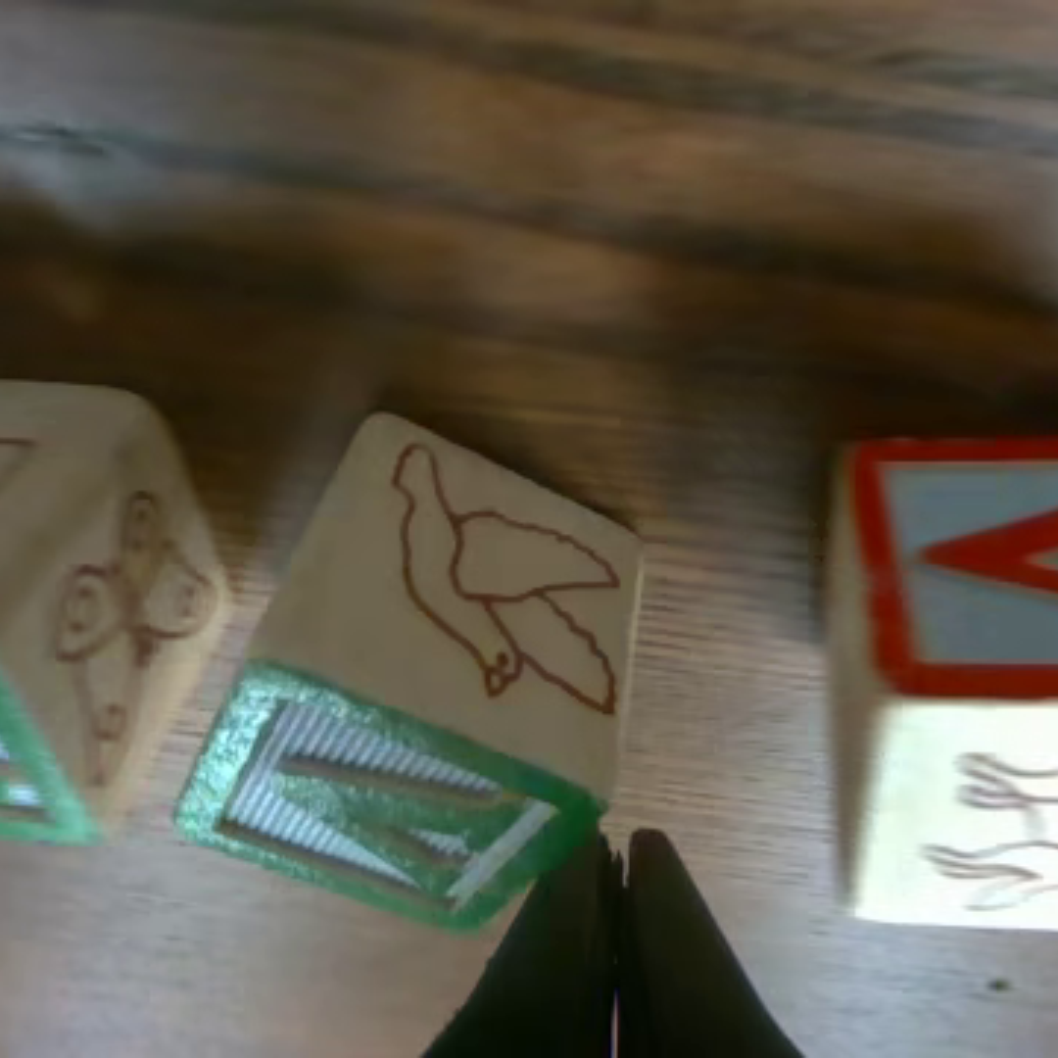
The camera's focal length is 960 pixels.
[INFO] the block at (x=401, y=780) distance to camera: 0.08 meters
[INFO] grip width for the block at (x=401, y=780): 0.03 meters
